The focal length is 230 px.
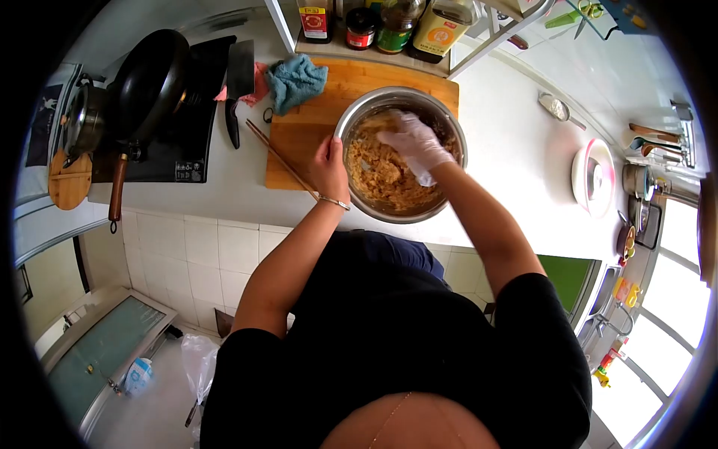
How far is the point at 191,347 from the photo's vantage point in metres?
0.80

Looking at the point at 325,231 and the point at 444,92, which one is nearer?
the point at 325,231

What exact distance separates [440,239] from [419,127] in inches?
11.77

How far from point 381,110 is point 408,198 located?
0.20 meters

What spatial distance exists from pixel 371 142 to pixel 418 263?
27.1cm

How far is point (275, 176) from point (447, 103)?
0.44 meters

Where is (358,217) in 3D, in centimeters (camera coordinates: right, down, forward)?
(-1.8, -3.0, 55.3)

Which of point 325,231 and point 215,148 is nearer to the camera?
point 325,231

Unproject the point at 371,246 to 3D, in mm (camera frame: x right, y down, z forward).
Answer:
(11, 28, 405)

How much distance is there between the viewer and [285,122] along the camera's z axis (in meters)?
0.45

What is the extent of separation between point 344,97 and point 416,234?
1.217 feet

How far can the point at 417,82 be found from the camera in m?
0.45

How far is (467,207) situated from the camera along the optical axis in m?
0.31

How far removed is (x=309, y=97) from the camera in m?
0.43

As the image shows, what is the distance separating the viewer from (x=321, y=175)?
0.35m

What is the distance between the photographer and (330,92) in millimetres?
443

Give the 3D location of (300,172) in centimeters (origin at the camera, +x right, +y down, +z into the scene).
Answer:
(-14.1, -12.6, 47.7)

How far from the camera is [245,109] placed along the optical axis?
1.434 feet

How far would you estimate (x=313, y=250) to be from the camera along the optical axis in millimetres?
351

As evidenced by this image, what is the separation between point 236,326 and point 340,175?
0.911 feet
